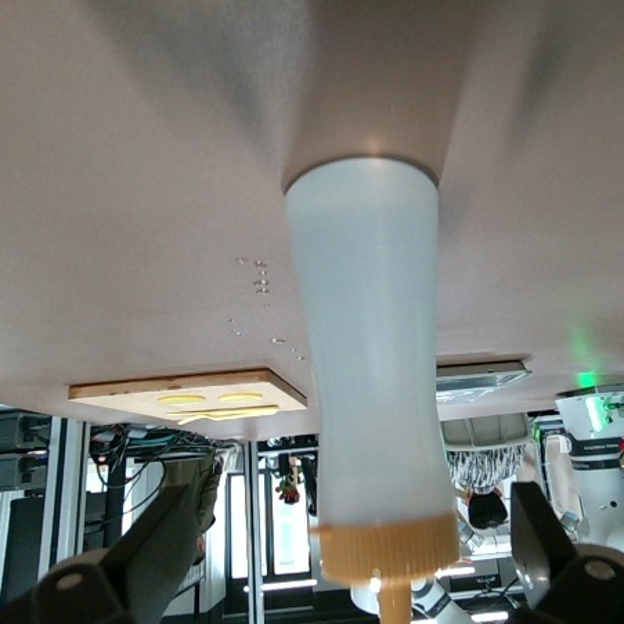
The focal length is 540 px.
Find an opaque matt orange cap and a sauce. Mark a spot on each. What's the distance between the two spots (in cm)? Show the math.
Opaque matt orange cap: pixel (374, 551), depth ≈ 18.2 cm
Sauce: pixel (365, 374), depth ≈ 20.0 cm
Gap across the image ≈ 5.8 cm
Depth gap = 20.0 − 18.2 = 1.8 cm
Distance = √(gap across the image² + depth gap²) = √(5.8² + 1.8²) = 6.1 cm
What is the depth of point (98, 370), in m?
0.57
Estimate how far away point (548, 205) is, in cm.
27.7
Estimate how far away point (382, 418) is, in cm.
19.5
